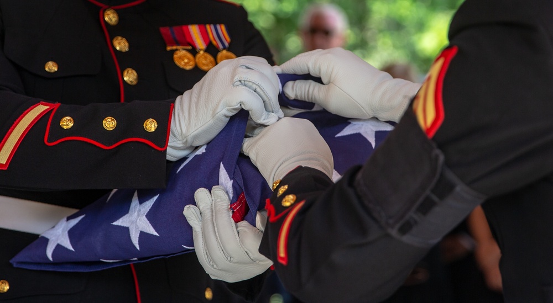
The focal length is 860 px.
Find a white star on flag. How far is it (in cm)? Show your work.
Location: (365, 128)
Opposite edges: (335, 135), (393, 127)
Size in the image = √((393 − 335)² + (135 − 127)²) = 59 px
Real size ≈ 8.0 cm
Distance from the camera = focal length × real size ÷ size in the image = 860 × 8.0 ÷ 59 = 116.6 cm
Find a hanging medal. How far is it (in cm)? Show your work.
Location: (200, 45)
Opposite edges: (192, 24), (208, 69)
Size in the image = √((208 − 192)² + (69 − 24)²) = 48 px
Real size ≈ 8.1 cm
Distance from the camera = focal length × real size ÷ size in the image = 860 × 8.1 ÷ 48 = 145.1 cm
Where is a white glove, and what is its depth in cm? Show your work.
Location: (348, 85)
Opposite edges: (275, 68), (409, 101)
Size in the image = √((409 − 275)² + (101 − 68)²) = 138 px
Real size ≈ 18.0 cm
Distance from the camera = focal length × real size ÷ size in the image = 860 × 18.0 ÷ 138 = 112.2 cm
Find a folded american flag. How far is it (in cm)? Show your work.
Location: (162, 207)
Opposite edges: (16, 265), (384, 122)
Size in the image = √((384 − 16)² + (265 − 122)²) = 395 px
Real size ≈ 52.8 cm
Distance from the camera = focal length × real size ÷ size in the image = 860 × 52.8 ÷ 395 = 115.0 cm
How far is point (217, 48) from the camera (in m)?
1.47
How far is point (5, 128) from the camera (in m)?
1.11
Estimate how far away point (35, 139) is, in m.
1.10
